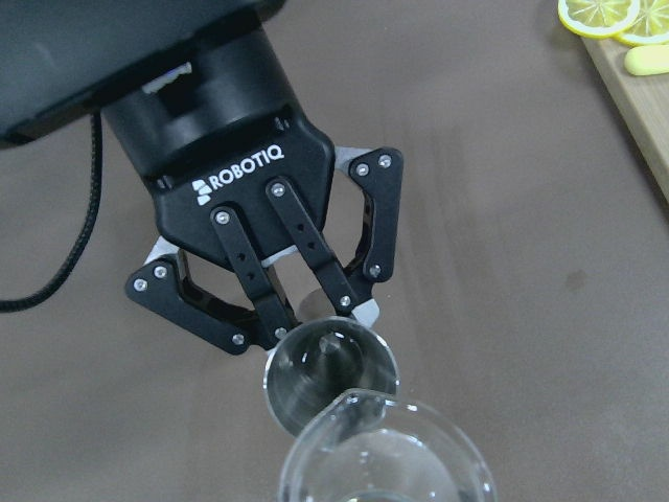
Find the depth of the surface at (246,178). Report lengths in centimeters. 20.0 cm
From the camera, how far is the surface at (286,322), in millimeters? 210 mm
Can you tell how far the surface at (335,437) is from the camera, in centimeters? 14.2 cm
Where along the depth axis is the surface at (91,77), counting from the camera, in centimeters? 12.1 cm
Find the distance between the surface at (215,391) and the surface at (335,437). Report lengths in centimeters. 24.2 cm
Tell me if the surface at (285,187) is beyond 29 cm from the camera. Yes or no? no
